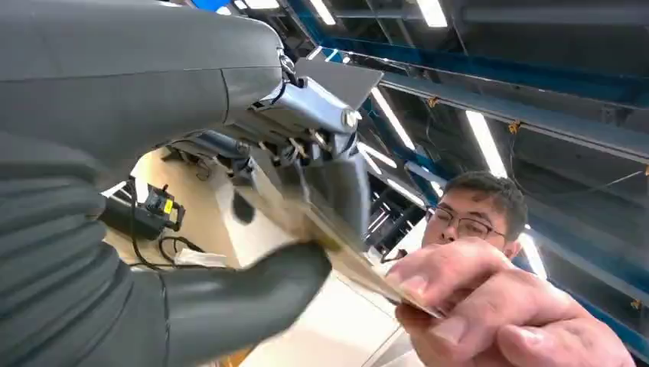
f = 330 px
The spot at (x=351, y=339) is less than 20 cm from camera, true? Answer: no
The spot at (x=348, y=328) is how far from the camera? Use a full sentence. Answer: The camera's distance to the spot at (x=348, y=328) comes out to 46.4 cm.
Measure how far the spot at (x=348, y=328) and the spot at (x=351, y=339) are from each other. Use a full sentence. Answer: The spot at (x=348, y=328) and the spot at (x=351, y=339) sit about 2.2 cm from each other.
